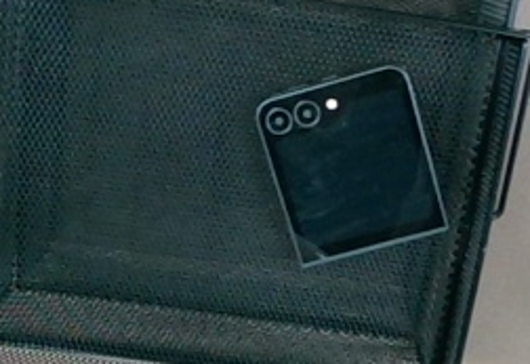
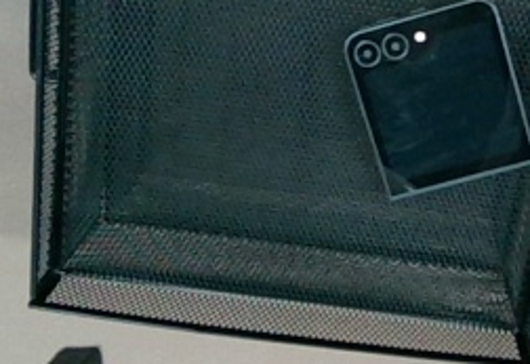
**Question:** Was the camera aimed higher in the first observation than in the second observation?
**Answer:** yes

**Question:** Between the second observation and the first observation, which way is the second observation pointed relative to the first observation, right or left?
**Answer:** left

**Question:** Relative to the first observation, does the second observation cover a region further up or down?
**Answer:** down

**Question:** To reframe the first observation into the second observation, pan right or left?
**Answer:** left

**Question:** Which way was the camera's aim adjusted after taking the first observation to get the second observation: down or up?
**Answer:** down

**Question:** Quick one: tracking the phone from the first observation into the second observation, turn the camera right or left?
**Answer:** right

